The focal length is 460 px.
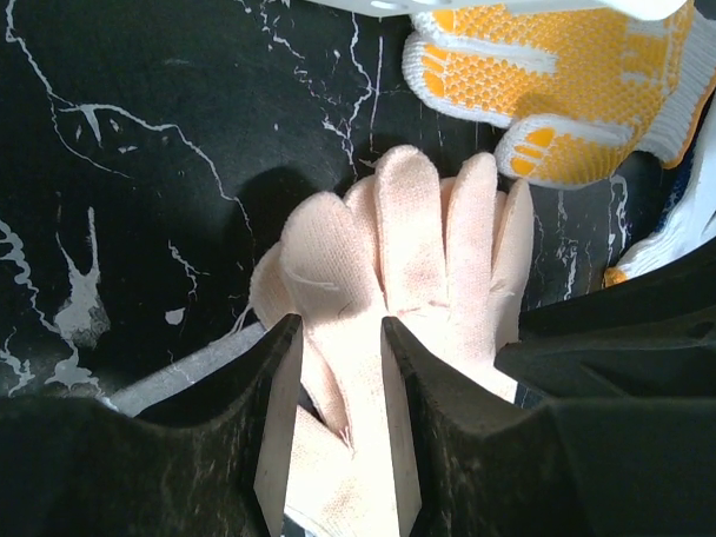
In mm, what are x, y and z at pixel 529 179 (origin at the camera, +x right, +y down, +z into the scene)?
(74, -38, 201)

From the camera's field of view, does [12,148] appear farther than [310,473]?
No

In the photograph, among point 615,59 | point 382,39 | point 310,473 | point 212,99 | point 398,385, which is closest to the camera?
point 398,385

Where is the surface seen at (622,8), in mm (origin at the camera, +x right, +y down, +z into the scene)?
(46, -45, 81)

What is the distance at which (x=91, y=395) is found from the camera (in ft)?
0.42

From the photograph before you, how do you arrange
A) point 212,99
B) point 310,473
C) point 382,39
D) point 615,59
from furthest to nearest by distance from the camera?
point 615,59 > point 310,473 > point 382,39 > point 212,99

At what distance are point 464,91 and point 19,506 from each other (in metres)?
0.17

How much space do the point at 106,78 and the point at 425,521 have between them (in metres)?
0.12

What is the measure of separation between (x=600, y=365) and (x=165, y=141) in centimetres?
18.0

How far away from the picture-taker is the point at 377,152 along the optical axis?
0.529ft

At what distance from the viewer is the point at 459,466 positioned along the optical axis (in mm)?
53

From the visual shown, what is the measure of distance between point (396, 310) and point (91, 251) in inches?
3.93

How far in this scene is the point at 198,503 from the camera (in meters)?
0.06

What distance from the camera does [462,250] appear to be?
183 millimetres

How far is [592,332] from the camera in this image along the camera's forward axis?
0.19 meters

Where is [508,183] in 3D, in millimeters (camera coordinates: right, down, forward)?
(66, -38, 205)

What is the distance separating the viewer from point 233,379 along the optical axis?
9.0cm

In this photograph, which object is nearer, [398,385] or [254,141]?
[398,385]

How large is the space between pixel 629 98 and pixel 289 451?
7.87 inches

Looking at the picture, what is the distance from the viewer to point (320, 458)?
0.569 ft

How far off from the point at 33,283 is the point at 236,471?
85 millimetres

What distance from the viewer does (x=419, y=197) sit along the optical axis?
0.16 meters

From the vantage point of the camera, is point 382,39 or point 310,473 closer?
point 382,39
